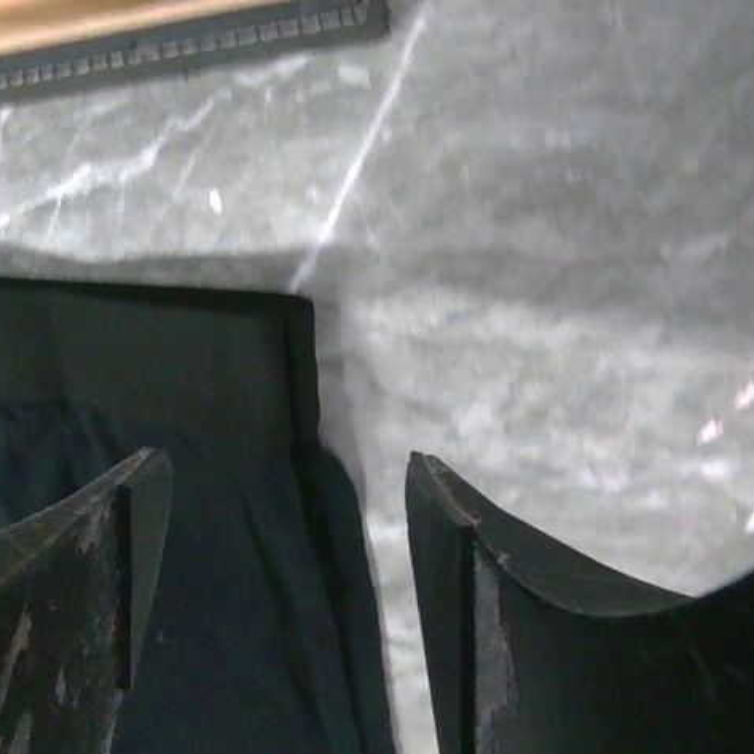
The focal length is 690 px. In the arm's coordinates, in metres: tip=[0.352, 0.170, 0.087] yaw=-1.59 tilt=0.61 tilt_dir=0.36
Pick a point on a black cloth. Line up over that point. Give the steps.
Black cloth: pixel (42, 375)
Where the gripper would land: (357, 368)
Error right in the picture ≈ -0.112 m
Error up in the picture ≈ -0.009 m
Picture right, in the arm's axes = (cos(yaw), sin(yaw)) = (cos(-1.59), sin(-1.59)) = (-0.019, -1.000)
Picture up, in the arm's axes = (-sin(yaw), cos(yaw)) = (1.000, -0.019)
Move = error right × picture right + error up × picture up = -0.112 × (-0.019, -1.000) + (-0.009) × (1.000, -0.019) = (-0.007, 0.112) m
New position = tip + move = (0.352, 0.170) + (-0.007, 0.112) = (0.345, 0.282) m
Length of the move = √((-0.007)² + 0.112²) = 0.112 m
Already lined up (within 0.02 m)? 0.112 ≥ 0.02, so no
